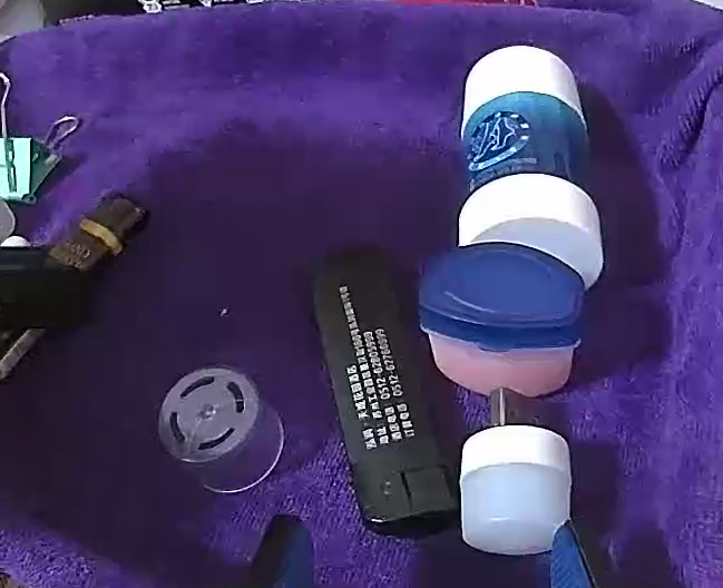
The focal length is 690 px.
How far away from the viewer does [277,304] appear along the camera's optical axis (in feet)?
0.645

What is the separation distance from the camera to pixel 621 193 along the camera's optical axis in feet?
0.635

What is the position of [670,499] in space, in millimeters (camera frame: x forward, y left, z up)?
(118, -59, -39)

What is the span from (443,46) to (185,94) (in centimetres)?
11.3

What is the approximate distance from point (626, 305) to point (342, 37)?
142mm

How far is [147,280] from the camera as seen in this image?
21.5cm

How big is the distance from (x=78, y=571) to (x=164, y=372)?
7.6 cm

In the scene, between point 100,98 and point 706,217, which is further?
point 100,98

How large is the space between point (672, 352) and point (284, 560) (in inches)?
4.31

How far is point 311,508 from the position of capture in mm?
156

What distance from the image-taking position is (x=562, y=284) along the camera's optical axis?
0.141 m

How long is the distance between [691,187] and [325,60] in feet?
0.460

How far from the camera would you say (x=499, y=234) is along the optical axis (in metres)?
0.155

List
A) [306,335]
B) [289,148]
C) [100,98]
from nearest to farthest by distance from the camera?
[306,335] < [289,148] < [100,98]

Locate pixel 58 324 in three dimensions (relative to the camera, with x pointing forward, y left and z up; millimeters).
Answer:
(196, 93, -8)

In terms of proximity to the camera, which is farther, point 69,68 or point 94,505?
point 69,68

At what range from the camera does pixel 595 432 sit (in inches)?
5.97

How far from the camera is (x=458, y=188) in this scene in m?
0.209

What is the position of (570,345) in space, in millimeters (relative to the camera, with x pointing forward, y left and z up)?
(143, -45, -11)

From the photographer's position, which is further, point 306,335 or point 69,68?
point 69,68

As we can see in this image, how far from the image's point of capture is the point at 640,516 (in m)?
0.133

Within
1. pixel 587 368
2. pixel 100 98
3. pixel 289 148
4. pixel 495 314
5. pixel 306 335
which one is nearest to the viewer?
pixel 495 314

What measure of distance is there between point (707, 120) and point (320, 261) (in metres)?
0.121
